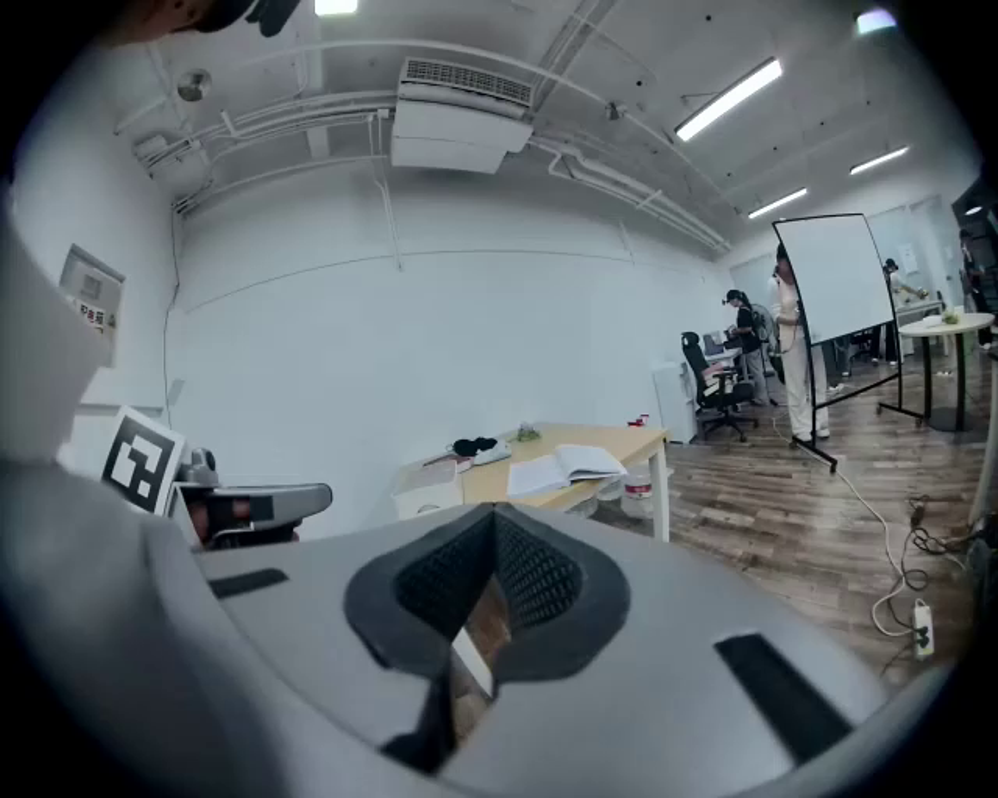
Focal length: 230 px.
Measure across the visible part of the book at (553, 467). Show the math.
True span ≈ 34.6 cm
Edges: (508, 478), (611, 455)
Span in pixels = √((611 − 508)² + (478 − 455)²) = 106 px
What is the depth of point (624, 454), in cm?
71.5
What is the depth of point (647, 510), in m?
1.30
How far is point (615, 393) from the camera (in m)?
2.09
